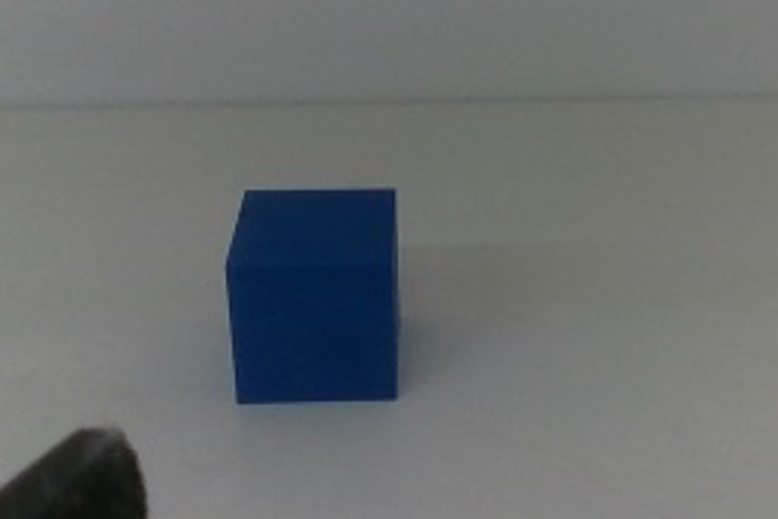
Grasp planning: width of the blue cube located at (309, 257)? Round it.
5 centimetres

